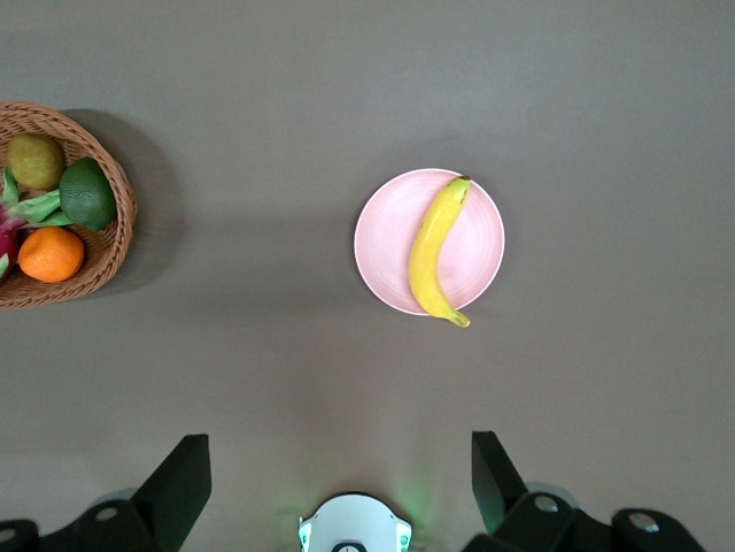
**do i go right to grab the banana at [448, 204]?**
yep

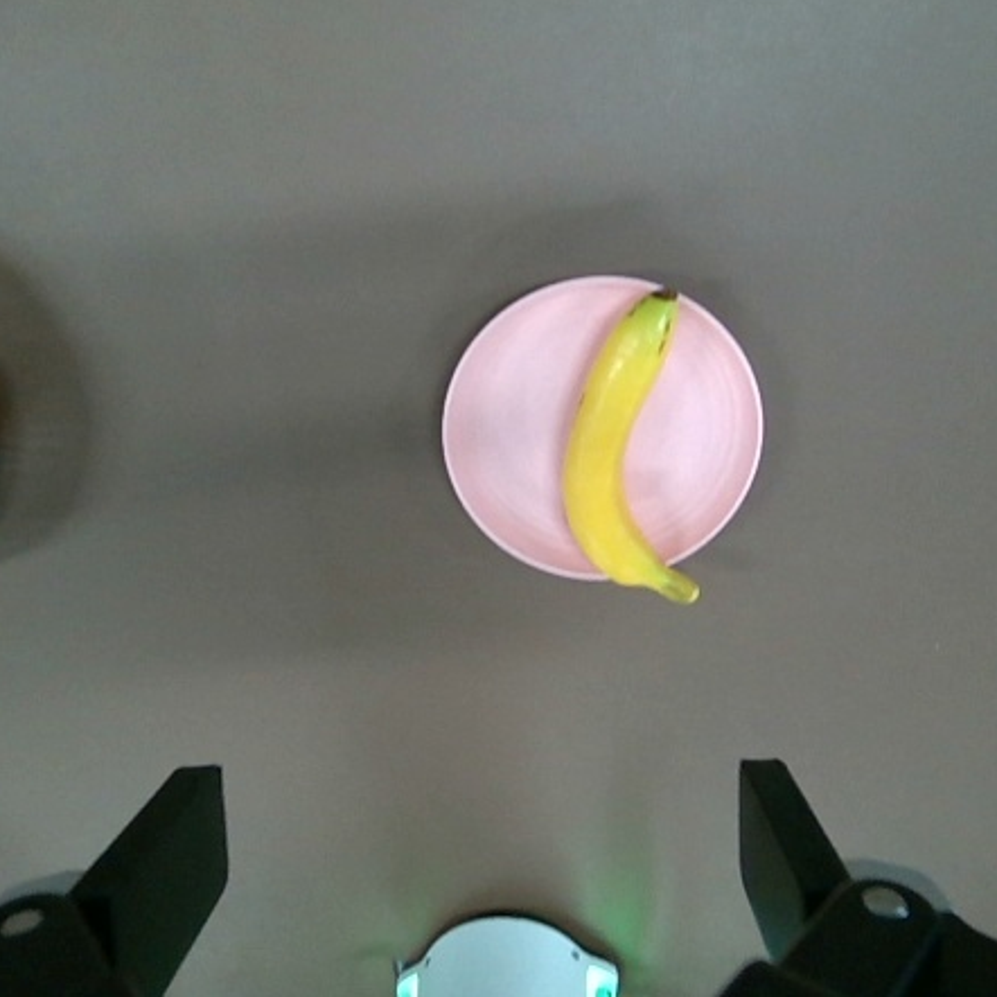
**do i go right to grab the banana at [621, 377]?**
yep

